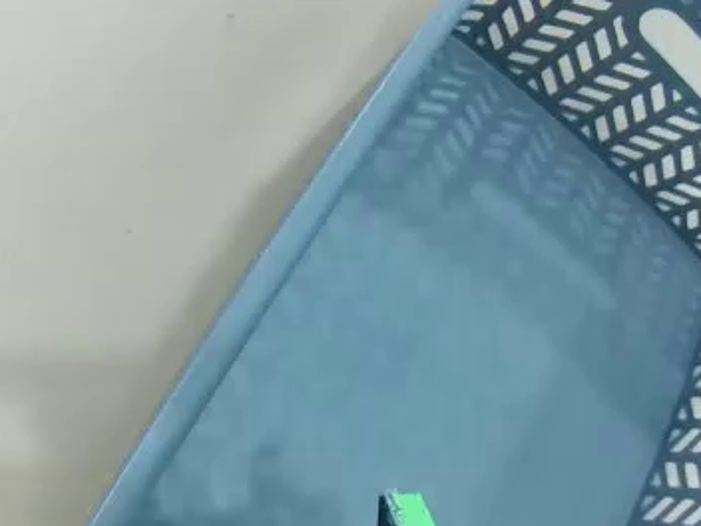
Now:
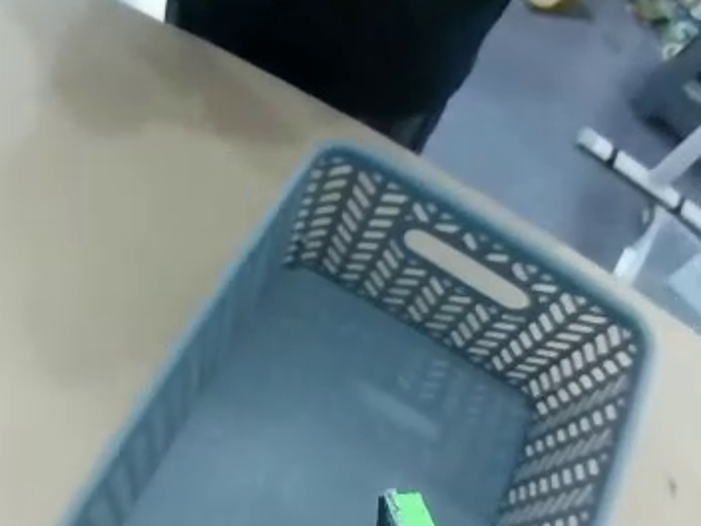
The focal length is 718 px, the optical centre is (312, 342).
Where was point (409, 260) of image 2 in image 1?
[633, 51]
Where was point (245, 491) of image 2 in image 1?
[354, 375]
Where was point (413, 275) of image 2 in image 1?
[628, 75]
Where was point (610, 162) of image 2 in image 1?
hidden
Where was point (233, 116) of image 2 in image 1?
out of view
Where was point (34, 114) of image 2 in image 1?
out of view
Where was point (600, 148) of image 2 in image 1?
out of view
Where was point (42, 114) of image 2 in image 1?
out of view
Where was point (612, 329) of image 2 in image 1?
out of view
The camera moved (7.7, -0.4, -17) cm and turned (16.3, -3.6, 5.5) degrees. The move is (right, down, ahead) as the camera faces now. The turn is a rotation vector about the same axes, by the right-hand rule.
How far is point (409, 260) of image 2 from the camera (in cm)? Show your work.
Match in image 1: (633, 51)
Lens distortion: too large to triangulate
Estimated depth: about 43.6 cm
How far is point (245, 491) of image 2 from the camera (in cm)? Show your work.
Match in image 1: (354, 375)
Lens distortion: small
Without the rotation = (354, 375) rotated by (-16.3, 3.6, -5.5) degrees = (417, 582)
Disparity in x = 417 - 245 = 172 px
Pixels from centre = 417 - 312 = 105 px
Depth = (focal length * move right - pixels from centre * move ahead) / disparity = (718 * 7.7 - 105 * (-17)) / 172 = (5528.6 - (-1785)) / 172 = 7313.6 / 172 = 42.5 cm
